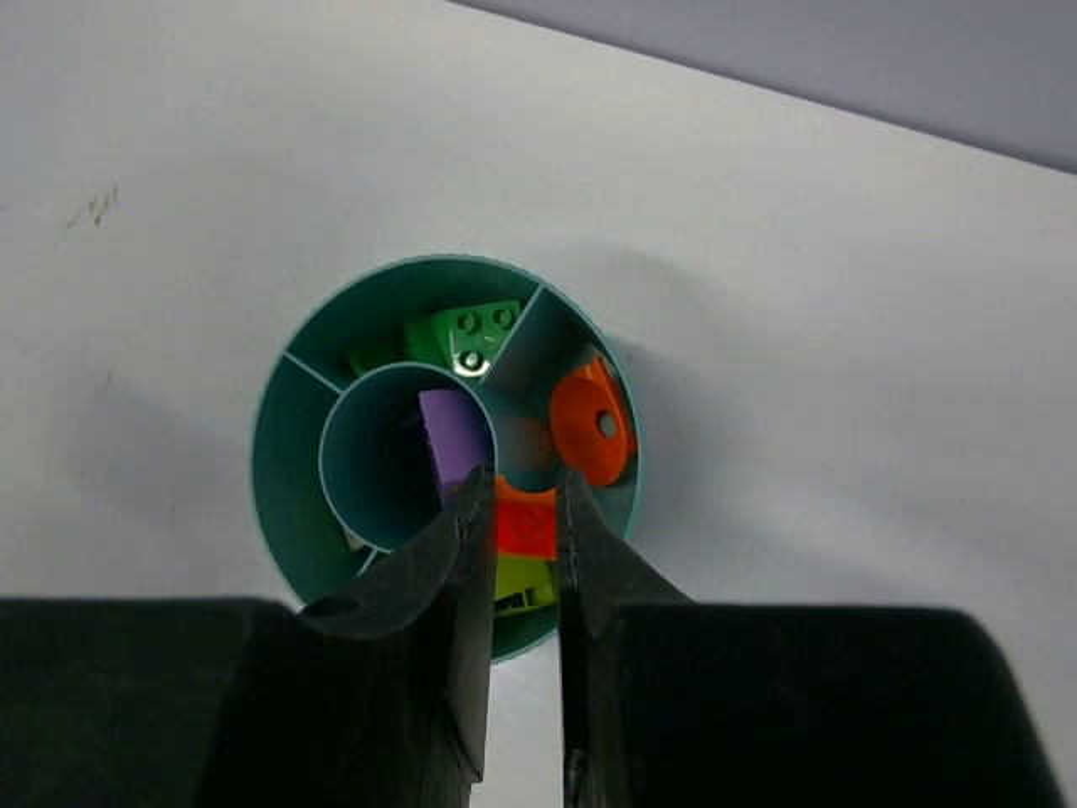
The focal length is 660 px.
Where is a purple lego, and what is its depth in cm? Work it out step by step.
Pixel: (458, 436)
Endpoints: (429, 449), (488, 435)
Span in the image = √((488 - 429)² + (449 - 435)²) = 61 px
Real span ≈ 1.9 cm
Distance = focal length · real span / span in the image = 660 · 1.9 / 61 = 20.6 cm
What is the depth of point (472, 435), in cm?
21.0
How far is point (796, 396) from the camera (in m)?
0.303
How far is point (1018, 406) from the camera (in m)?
0.285
